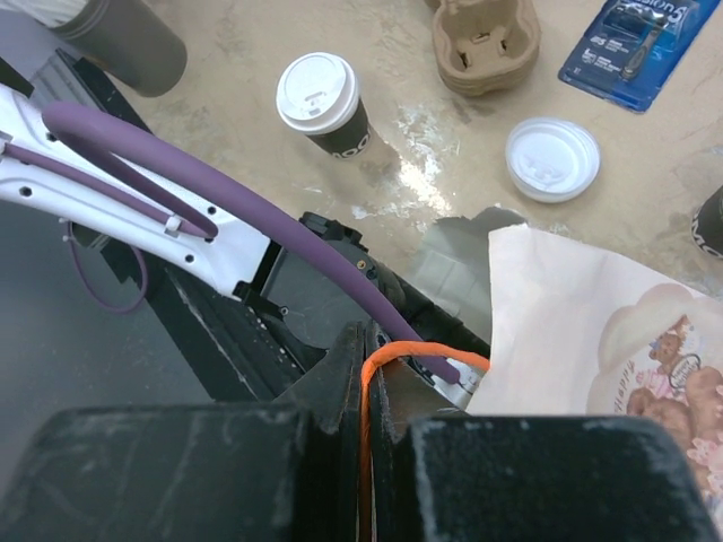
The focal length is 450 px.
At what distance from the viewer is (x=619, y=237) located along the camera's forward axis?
463 mm

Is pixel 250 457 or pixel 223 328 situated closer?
pixel 250 457

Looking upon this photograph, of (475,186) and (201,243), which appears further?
(475,186)

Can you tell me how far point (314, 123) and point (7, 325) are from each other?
1.932 feet

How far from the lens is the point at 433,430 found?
33 mm

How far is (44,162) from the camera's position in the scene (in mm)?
238

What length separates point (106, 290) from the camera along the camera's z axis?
62.6 cm

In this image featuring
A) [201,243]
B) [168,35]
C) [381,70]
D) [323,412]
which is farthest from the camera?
[168,35]

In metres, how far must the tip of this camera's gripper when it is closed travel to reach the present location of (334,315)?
0.073

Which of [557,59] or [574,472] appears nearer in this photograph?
[574,472]

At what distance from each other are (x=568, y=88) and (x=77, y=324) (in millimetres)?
718

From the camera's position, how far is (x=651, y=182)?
463mm

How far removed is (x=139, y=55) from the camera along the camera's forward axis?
596 millimetres

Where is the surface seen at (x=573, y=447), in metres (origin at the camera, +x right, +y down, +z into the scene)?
(0.015, 0.012, 0.032)

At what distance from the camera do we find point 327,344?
0.219 m

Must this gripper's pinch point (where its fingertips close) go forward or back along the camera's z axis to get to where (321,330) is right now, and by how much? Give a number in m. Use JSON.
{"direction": "forward", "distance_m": 0.072}

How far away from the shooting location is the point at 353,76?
44.9 centimetres

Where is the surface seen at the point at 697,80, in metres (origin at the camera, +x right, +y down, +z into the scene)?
(0.347, -0.209, 0.466)

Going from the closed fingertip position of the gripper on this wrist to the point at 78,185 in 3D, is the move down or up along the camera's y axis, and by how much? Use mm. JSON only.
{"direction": "up", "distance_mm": 70}

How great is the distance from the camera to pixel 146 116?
26.18 inches

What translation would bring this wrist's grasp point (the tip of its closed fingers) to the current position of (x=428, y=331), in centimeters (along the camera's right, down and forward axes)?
(3.8, 1.6, 13.0)

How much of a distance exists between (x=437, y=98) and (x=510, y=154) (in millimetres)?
131

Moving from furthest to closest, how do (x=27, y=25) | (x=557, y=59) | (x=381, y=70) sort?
(x=27, y=25) > (x=381, y=70) > (x=557, y=59)

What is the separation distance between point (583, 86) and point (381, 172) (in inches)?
9.74

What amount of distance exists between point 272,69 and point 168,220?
432mm

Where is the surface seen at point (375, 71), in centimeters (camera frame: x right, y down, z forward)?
(0.7, -26.6, 57.1)

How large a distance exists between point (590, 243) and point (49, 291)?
73.9 centimetres
